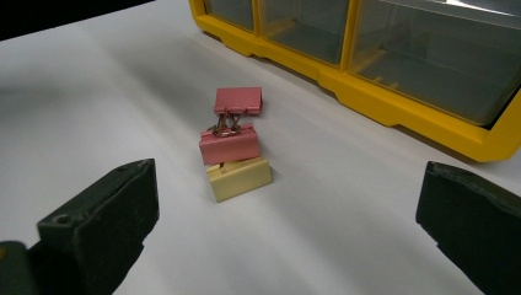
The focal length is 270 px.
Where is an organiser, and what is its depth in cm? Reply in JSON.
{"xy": [414, 59], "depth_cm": 19.2}
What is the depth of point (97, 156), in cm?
23.0
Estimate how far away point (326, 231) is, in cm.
16.3
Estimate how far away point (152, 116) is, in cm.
26.3
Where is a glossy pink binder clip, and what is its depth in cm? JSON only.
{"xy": [237, 101], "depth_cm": 24.0}
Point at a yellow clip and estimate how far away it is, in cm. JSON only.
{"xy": [236, 177], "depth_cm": 18.0}
